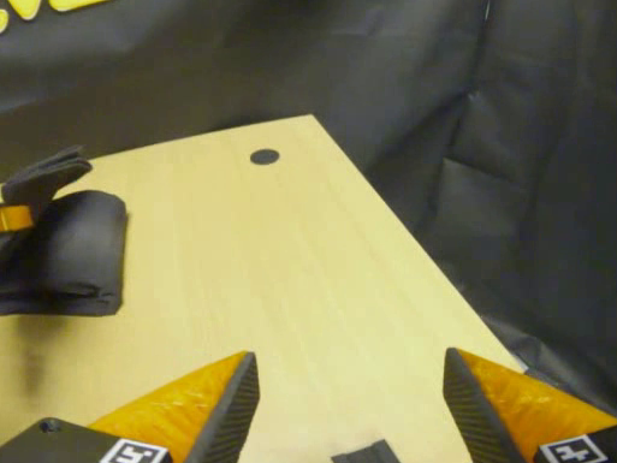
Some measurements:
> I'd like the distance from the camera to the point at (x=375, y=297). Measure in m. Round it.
0.45 m
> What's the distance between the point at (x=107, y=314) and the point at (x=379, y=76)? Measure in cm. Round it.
76 cm
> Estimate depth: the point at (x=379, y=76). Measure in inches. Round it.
31 in
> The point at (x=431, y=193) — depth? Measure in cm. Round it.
109 cm
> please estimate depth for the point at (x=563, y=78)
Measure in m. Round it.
0.66 m
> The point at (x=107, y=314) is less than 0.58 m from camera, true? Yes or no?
Yes
